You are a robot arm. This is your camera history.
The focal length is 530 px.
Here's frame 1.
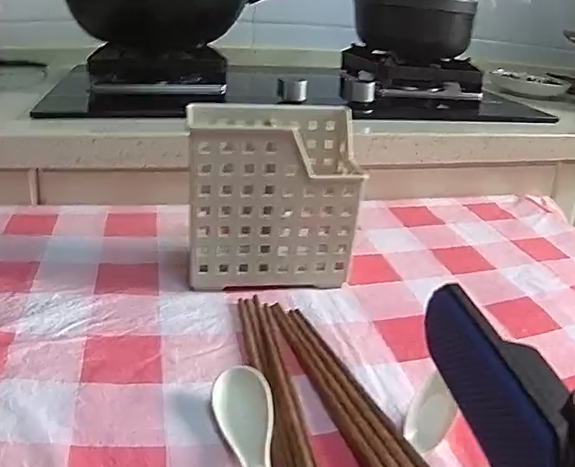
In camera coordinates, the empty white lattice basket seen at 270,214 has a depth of 17 inches.
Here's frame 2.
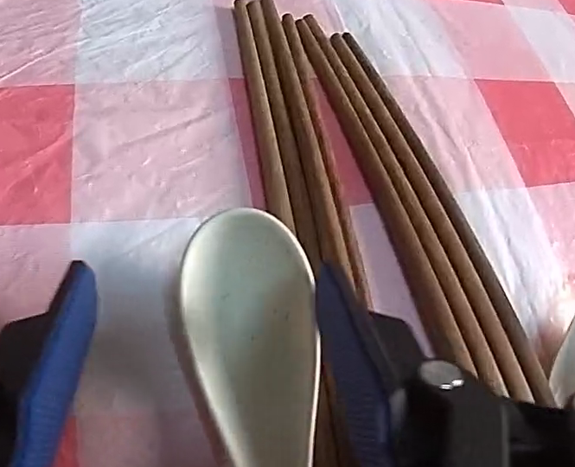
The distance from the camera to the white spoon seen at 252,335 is 5 inches.
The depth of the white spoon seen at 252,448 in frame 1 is 12 inches.
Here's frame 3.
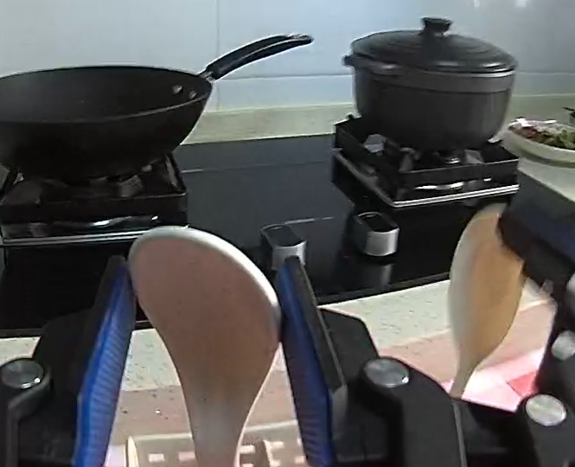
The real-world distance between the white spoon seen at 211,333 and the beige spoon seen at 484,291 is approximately 5 inches.
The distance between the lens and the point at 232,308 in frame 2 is 6 inches.
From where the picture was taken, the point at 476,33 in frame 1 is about 50 inches away.
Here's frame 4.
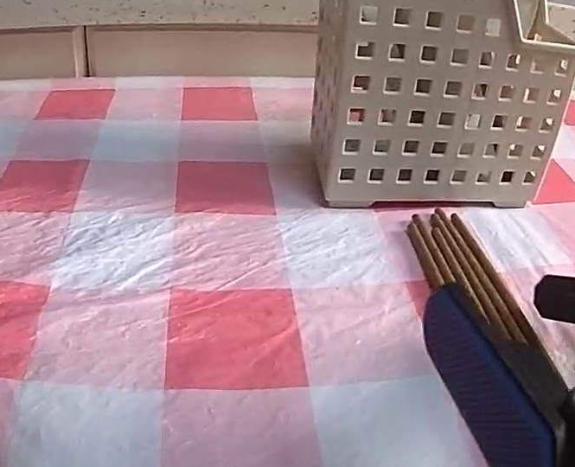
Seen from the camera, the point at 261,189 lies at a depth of 13 inches.
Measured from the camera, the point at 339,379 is 8 inches away.
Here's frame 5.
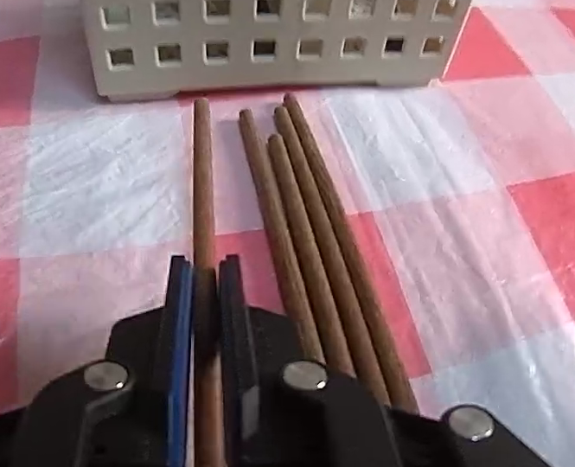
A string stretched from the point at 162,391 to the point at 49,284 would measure 3 inches.
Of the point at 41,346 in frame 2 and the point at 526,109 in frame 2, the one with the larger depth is the point at 526,109 in frame 2.
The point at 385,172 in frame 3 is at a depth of 27 inches.
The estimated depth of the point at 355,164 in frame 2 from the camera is 7 inches.
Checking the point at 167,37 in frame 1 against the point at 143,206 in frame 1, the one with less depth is the point at 143,206 in frame 1.
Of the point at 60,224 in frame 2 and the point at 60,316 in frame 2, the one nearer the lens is the point at 60,316 in frame 2.
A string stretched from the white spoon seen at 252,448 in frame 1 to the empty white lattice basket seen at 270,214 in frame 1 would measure 8 inches.
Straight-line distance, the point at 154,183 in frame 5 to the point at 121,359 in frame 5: 4 inches.
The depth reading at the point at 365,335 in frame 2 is 4 inches.
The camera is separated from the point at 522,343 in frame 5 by 6 inches.
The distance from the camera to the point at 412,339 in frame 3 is 18 inches.
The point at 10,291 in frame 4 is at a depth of 9 inches.
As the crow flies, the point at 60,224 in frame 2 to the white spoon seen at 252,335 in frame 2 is 3 inches.
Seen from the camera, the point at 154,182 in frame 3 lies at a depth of 23 inches.
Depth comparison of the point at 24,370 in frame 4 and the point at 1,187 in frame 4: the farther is the point at 1,187 in frame 4.
